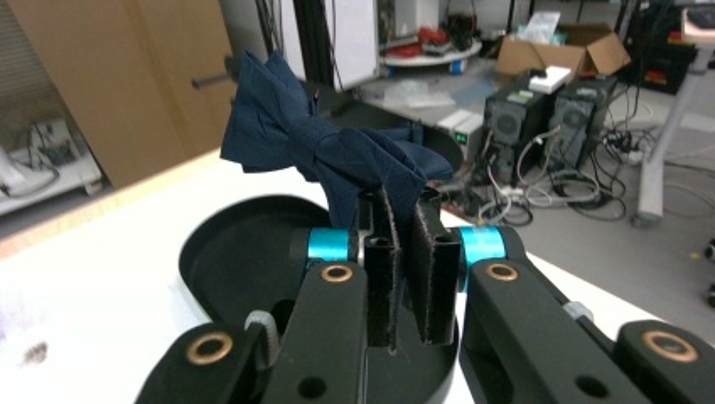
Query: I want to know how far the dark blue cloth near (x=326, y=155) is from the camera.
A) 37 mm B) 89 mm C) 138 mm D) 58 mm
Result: C
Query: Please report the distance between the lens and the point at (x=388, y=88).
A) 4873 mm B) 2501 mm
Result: B
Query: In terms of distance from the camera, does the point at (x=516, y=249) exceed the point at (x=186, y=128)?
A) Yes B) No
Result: B
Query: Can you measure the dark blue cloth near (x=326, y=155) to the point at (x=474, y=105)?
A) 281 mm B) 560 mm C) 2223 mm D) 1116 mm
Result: C
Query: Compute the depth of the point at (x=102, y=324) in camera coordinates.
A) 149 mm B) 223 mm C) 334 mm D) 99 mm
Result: C
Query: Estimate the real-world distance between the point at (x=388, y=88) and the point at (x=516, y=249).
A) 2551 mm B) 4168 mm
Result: A
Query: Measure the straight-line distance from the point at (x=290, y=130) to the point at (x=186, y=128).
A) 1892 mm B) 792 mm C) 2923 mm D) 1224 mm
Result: A
